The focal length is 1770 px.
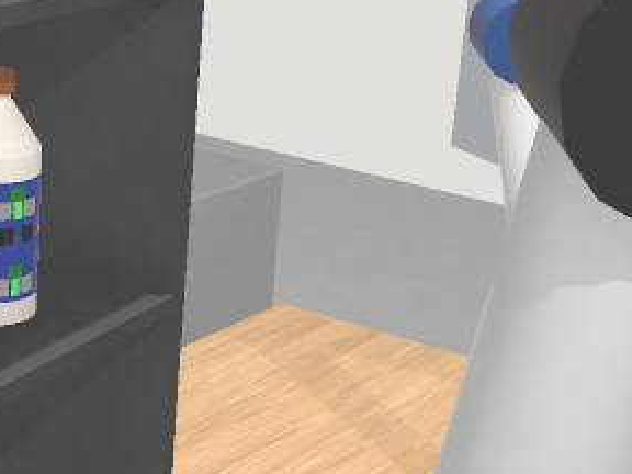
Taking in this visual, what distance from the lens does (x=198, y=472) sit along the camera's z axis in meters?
1.484

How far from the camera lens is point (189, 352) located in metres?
1.751

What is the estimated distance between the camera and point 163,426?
1.226 metres

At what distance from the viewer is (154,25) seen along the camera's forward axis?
3.788 feet

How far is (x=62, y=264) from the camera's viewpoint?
1.230 meters

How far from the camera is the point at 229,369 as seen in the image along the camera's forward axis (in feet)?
5.629
